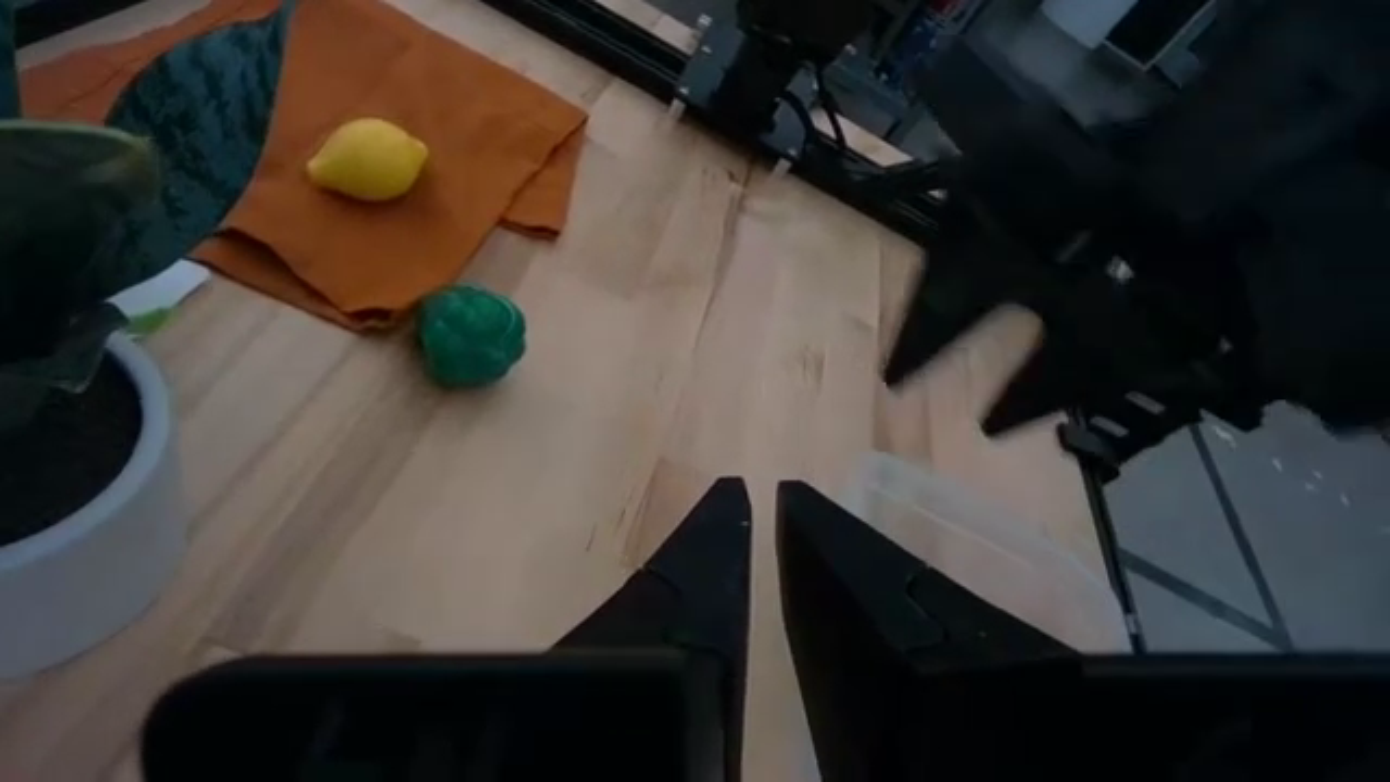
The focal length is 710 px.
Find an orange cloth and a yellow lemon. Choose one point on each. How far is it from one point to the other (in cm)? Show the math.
Orange cloth: at (344, 257), depth ≈ 36.0 cm
Yellow lemon: at (363, 166), depth ≈ 37.3 cm
Gap in the image plane ≈ 5.2 cm
Depth gap = 37.3 - 36.0 = 1.3 cm
Straight-line distance = sqrt(gap in the image plane^2 + depth gap^2) = sqrt(5.2^2 + 1.3^2) = 5.4 cm
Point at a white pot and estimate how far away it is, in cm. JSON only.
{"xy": [83, 574], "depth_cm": 19.7}
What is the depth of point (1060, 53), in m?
4.67
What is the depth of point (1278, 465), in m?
2.82
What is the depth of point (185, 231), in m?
0.16
